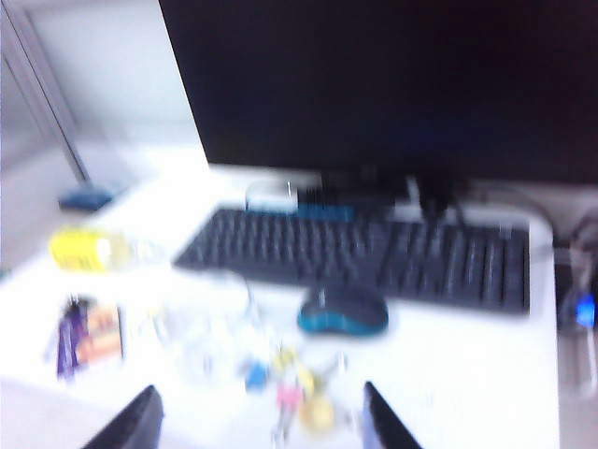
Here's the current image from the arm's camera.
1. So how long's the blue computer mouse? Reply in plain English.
Around 89 millimetres long.
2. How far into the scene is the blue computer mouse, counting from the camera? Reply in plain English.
434 millimetres, roughly.
